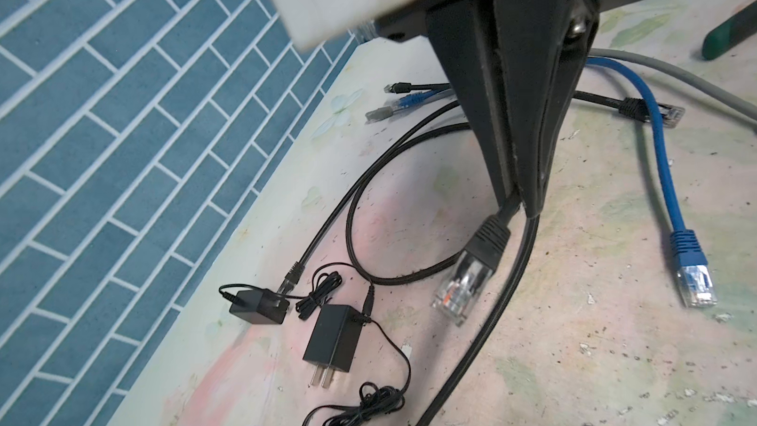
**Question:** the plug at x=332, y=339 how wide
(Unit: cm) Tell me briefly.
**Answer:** The estimated width of the plug at x=332, y=339 is 4.0 cm.

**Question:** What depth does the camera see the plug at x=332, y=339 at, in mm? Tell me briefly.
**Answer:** Seen from the camera, the plug at x=332, y=339 lies at a depth of 266 mm.

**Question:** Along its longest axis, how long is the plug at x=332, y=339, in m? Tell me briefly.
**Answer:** Measured end to end, the plug at x=332, y=339 is approximately 0.069 m.

